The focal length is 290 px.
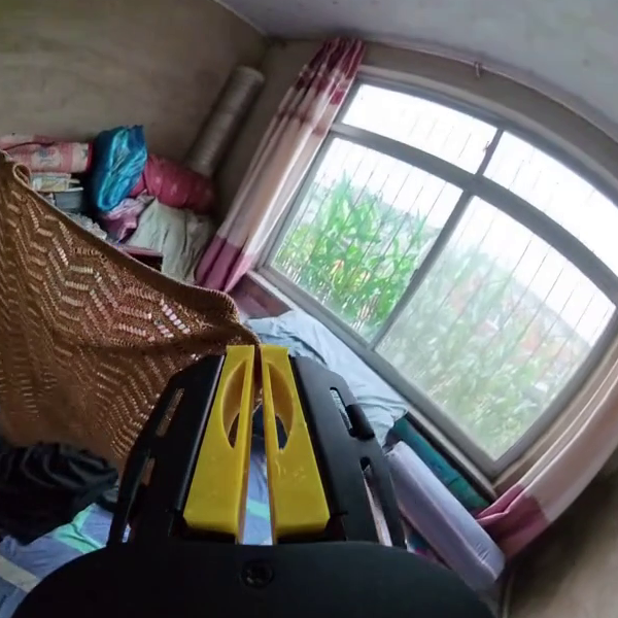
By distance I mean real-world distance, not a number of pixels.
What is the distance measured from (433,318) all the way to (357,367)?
0.578 meters

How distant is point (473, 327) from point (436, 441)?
686 mm

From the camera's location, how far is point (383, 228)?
1876mm

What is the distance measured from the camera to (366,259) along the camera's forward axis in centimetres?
193.9

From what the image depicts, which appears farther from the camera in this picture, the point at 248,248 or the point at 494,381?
the point at 248,248

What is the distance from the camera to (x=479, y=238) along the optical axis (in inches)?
62.01

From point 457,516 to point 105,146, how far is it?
2.720 metres

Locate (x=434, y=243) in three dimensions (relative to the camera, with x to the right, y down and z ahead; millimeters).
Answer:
(768, -406, 1699)

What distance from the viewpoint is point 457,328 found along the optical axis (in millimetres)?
1636

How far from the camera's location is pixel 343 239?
2.022 meters

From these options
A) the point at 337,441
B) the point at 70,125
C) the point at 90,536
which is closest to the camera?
the point at 337,441

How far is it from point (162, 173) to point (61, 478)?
197.3 cm

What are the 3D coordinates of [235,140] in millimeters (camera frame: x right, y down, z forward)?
(-572, -1475, 2248)

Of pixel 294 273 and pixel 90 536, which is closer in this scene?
pixel 90 536

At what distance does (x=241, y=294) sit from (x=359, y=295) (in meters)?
0.919

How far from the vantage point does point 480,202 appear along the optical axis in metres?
1.551

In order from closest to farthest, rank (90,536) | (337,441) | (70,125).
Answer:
1. (337,441)
2. (90,536)
3. (70,125)

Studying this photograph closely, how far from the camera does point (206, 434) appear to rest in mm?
71

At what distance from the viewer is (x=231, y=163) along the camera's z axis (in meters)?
2.258

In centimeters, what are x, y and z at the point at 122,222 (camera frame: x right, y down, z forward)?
(-116.3, -59.3, 156.4)

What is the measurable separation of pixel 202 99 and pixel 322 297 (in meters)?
1.921

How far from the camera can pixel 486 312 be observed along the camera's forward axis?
1557 mm

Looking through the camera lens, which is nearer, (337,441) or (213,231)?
(337,441)
